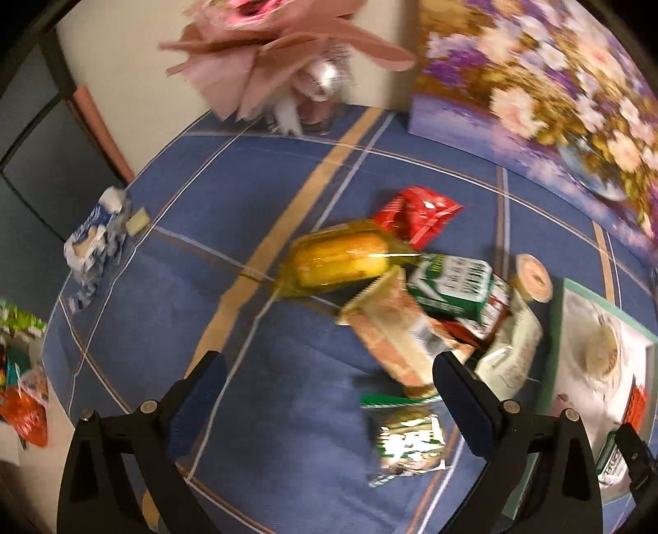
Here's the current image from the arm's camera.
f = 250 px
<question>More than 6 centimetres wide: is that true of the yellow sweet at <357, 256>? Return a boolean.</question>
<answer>false</answer>
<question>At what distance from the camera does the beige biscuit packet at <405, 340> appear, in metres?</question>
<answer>Its depth is about 0.163 metres.</answer>
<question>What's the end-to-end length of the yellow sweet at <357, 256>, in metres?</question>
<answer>My estimate is 0.074 metres.</answer>
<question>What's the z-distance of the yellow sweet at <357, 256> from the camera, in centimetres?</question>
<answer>Roughly 18.8 centimetres.</answer>
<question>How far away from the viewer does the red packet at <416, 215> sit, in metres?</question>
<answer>Roughly 0.198 metres from the viewpoint.</answer>
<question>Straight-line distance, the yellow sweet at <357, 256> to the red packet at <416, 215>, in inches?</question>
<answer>Roughly 2.5 inches.</answer>
